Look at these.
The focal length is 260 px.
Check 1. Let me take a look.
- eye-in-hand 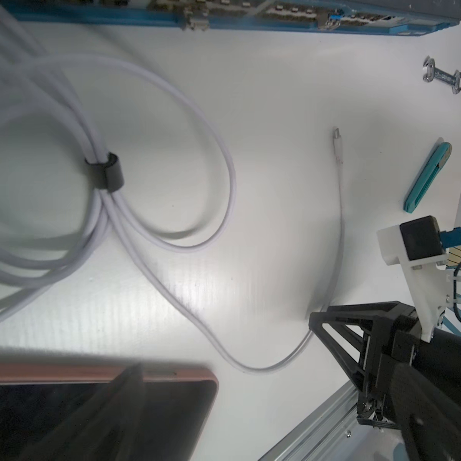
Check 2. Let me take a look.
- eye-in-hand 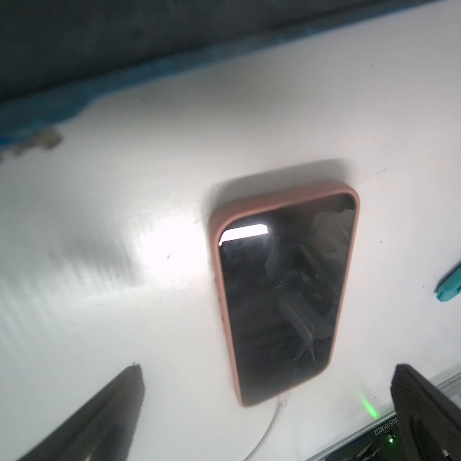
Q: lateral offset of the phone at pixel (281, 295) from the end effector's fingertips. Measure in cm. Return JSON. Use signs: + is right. {"right_cm": 0.8}
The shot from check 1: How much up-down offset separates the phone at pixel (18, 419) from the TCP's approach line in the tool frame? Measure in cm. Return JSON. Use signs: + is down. {"down_cm": 4.8}
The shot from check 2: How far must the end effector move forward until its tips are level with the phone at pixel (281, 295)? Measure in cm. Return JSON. {"estimate_cm": 4.4}
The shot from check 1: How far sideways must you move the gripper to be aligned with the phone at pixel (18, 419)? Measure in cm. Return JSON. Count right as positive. {"right_cm": -12.3}
